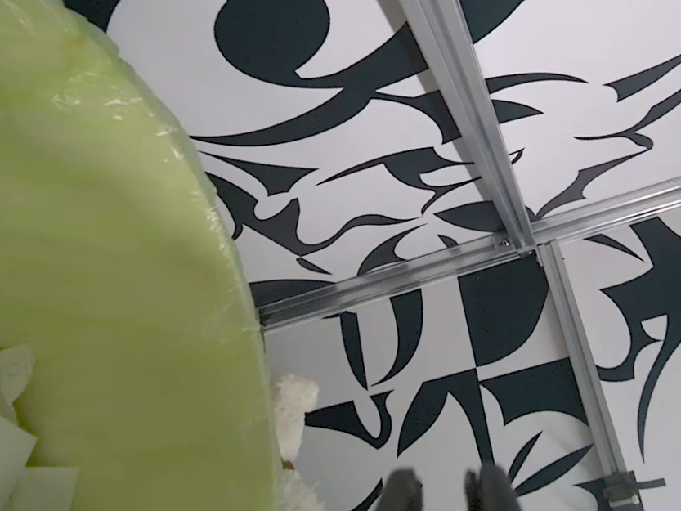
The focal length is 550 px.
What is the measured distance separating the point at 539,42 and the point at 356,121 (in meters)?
0.164

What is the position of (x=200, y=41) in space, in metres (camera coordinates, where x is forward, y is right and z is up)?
(0.358, -0.086, 0.129)

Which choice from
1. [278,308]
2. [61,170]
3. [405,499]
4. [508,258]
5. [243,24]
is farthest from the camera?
[278,308]

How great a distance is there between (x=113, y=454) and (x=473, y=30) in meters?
0.318

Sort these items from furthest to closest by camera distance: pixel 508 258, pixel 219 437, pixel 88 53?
pixel 508 258, pixel 219 437, pixel 88 53

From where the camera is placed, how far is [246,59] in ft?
1.242

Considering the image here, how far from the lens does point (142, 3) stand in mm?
325

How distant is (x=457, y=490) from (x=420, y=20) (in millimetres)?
655

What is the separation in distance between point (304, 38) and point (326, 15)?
26mm

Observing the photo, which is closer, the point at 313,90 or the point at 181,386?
the point at 181,386

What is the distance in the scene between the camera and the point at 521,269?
0.812m

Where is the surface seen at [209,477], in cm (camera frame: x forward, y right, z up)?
(24.0, -4.8, -8.0)

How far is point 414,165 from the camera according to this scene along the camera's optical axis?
56.3cm

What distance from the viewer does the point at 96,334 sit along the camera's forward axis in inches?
10.15

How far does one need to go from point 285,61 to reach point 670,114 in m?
0.413

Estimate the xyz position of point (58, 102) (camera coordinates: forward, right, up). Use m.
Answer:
(0.202, -0.093, 0.050)

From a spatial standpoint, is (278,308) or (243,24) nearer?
(243,24)

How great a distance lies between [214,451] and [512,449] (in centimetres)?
62.7

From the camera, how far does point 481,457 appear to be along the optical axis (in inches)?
30.78

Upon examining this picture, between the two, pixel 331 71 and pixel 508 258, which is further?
pixel 508 258

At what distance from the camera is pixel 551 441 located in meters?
0.746

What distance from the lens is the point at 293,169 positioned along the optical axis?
533 millimetres

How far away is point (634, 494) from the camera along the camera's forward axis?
666 mm
